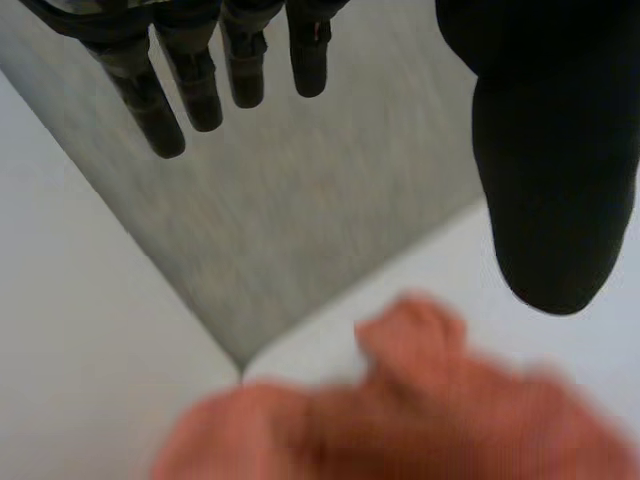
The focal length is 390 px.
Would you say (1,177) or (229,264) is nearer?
(1,177)

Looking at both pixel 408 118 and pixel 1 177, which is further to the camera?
pixel 408 118

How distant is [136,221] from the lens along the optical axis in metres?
0.55

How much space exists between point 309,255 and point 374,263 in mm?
103

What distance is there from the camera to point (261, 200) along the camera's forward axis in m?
0.57

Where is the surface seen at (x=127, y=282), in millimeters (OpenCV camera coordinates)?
(-231, 47, 467)

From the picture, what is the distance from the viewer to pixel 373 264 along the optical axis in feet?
2.01

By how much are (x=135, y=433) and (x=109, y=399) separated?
36 millimetres

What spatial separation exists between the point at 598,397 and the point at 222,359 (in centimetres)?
46.1

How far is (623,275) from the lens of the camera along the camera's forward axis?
302mm

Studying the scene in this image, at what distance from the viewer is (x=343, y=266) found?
0.61 metres

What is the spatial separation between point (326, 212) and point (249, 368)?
258 millimetres

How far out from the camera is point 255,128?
0.55m

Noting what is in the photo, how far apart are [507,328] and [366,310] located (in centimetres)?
21.3

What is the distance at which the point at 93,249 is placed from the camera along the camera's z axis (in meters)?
0.45

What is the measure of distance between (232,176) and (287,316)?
227 mm

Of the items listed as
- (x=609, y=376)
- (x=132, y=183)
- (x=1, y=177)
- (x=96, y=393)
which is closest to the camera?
(x=609, y=376)

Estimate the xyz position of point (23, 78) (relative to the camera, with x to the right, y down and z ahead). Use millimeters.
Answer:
(-381, -212, 499)

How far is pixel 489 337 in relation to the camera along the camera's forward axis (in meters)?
0.33

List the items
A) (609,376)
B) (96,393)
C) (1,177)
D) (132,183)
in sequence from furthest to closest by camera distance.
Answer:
(132,183) > (1,177) > (96,393) > (609,376)

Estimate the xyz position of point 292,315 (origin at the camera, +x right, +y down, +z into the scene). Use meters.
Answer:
(-0.044, 0.112, 0.609)

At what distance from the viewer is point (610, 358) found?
24.9cm

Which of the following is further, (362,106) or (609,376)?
(362,106)
